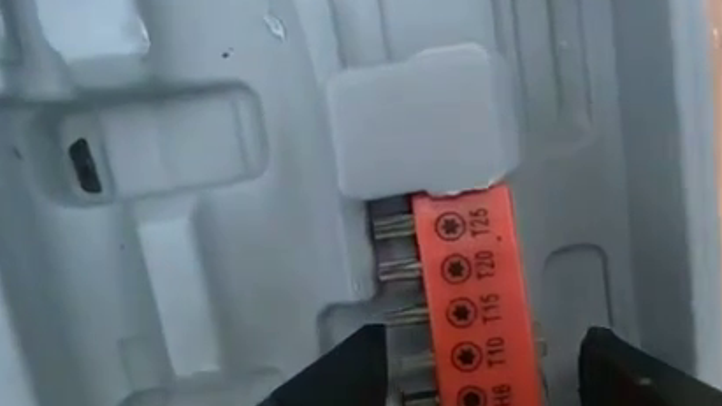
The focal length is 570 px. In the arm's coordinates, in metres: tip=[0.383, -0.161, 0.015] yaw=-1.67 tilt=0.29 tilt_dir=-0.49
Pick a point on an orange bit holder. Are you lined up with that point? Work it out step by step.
Orange bit holder: at (489, 377)
Where the gripper would land: (489, 355)
Offset right in the picture ≈ -0.002 m
Offset up in the picture ≈ -0.001 m
Picture right, in the arm's axes = (cos(yaw), sin(yaw)) = (cos(-1.67), sin(-1.67)) = (-0.099, -0.995)
Picture up, in the arm's axes = (-sin(yaw), cos(yaw)) = (0.995, -0.099)
Move = offset right × picture right + offset up × picture up = -0.002 × (-0.099, -0.995) + (-0.001) × (0.995, -0.099) = (-0.001, 0.002) m
Goal = tip + move = (0.383, -0.161) + (-0.001, 0.002) = (0.382, -0.159) m
Distance to move = √((-0.001)² + 0.002²) = 0.002 m
Lined up (within 0.02 m)? 0.002 < 0.02, so yes
